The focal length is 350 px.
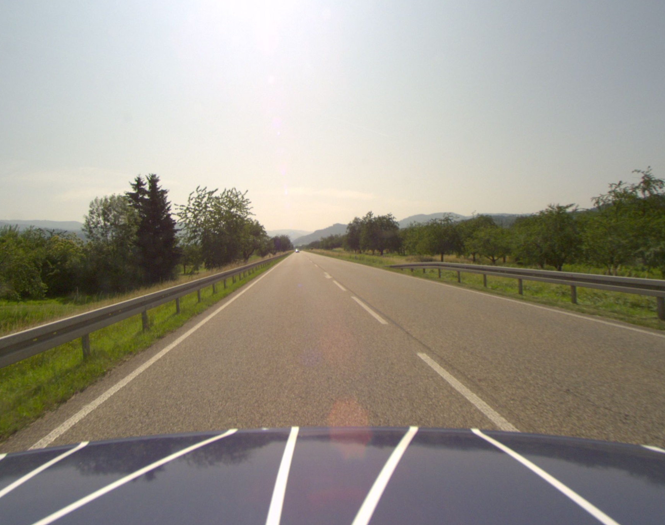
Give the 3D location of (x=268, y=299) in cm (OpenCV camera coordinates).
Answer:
(-227, 127, 1182)

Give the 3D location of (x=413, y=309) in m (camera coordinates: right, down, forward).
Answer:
(2.05, 1.23, 9.61)

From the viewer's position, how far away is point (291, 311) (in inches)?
373

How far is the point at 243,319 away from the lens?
8612 millimetres

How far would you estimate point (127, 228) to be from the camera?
1455 inches

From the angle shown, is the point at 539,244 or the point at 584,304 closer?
the point at 584,304

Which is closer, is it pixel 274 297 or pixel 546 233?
pixel 274 297

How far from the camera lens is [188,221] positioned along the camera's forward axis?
34.0 meters

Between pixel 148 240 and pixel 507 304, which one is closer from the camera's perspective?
pixel 507 304

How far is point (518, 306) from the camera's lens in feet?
32.3

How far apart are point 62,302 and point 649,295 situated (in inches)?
1513

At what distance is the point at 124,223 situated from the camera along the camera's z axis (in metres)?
36.6

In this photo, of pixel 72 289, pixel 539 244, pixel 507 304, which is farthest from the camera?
pixel 72 289

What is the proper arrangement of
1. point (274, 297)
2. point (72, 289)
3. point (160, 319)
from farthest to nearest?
point (72, 289) → point (274, 297) → point (160, 319)

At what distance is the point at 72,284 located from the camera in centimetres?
3441

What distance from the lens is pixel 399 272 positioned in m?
21.6

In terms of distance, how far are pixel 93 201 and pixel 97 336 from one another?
133 ft

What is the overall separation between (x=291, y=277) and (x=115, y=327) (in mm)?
15014

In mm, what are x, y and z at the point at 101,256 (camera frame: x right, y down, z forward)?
(-27116, -692, 38186)

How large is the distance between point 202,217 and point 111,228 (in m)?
10.3

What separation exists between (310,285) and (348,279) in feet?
9.67

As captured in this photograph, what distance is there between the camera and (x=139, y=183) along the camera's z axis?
45.7 metres

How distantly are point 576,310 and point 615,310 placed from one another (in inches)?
35.5
